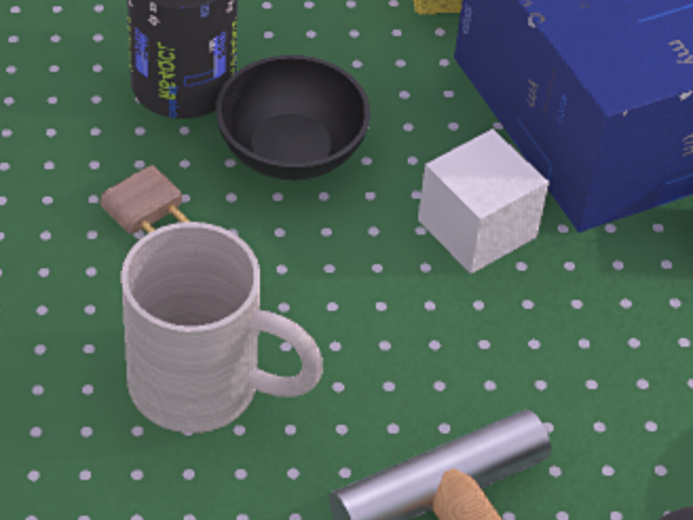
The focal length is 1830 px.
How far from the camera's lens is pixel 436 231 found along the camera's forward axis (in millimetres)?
1025

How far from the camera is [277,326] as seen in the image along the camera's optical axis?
2.920 feet

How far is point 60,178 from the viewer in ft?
3.415

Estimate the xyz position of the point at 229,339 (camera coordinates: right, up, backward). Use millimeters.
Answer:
(-56, -38, -887)

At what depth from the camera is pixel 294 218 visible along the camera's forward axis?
103.2 centimetres

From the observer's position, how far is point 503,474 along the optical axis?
92.0 cm

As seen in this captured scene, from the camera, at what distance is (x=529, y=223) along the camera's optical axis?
3.335 feet

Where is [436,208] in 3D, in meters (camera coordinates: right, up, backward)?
(0.049, 0.028, -1.013)

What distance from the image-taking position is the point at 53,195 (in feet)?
3.388

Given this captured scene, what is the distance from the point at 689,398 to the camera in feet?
3.190

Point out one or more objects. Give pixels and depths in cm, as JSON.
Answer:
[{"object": "mug", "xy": [212, 358], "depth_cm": 89.2}]
